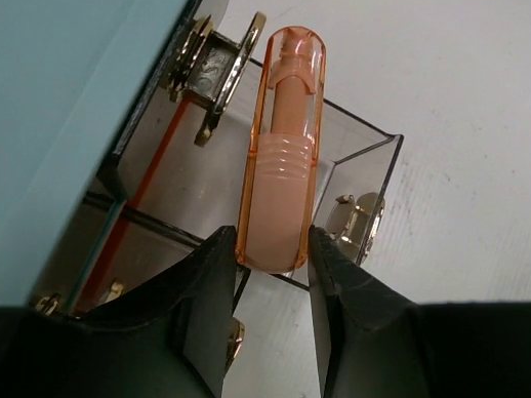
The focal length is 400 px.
Query: Work out how long the translucent orange plastic capsule-shaped tube at [284, 149] is. Measure in centimeters. Digits only.
Result: 8.3
Query: How wide is the translucent orange plastic capsule-shaped tube at [284, 149] from the gripper's point of view (centimeters)? Digits only.
Result: 2.3
